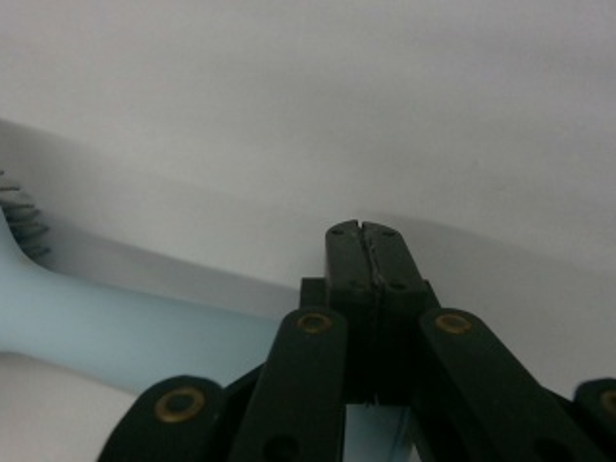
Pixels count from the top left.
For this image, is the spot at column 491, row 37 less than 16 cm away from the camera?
Yes.

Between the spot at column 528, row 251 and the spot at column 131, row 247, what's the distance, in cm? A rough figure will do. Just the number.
11

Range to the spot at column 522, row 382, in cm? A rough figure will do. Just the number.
6

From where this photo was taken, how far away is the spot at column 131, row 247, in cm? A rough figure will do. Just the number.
13

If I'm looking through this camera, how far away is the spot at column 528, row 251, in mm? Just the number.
112

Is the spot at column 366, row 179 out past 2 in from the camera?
Yes.

